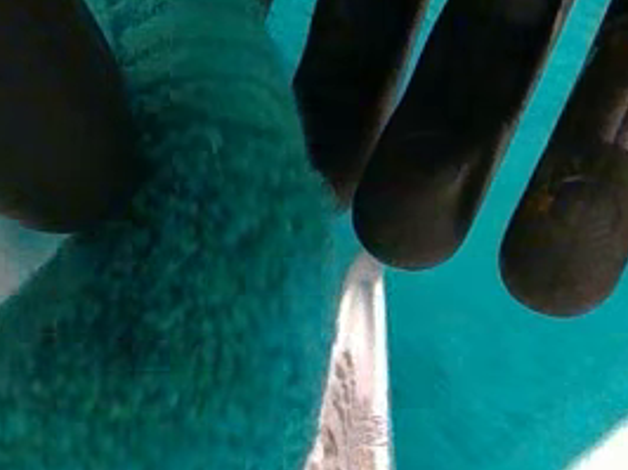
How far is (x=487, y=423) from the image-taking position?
262mm

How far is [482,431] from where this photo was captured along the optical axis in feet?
0.85

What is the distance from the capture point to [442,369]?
260mm

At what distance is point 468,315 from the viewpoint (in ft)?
0.89
